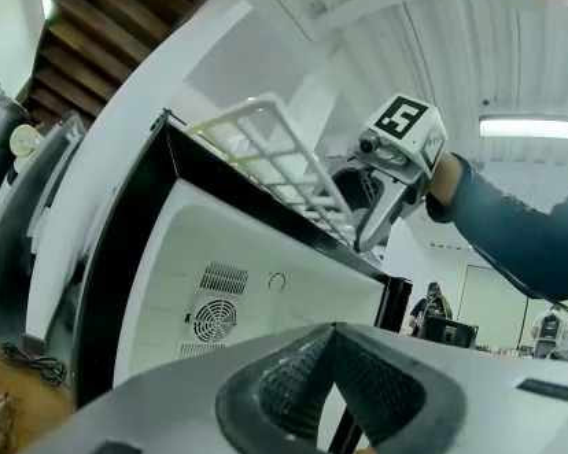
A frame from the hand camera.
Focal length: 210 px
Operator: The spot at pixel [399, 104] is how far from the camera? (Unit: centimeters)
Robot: around 20.1cm
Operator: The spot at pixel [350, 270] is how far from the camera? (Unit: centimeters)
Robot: around 25.7cm
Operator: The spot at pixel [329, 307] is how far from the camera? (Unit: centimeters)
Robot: around 41.1cm
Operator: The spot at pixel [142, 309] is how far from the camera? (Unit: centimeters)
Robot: around 27.9cm
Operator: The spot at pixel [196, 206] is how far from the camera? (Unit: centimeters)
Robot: around 11.9cm
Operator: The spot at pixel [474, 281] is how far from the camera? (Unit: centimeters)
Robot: around 341.2cm
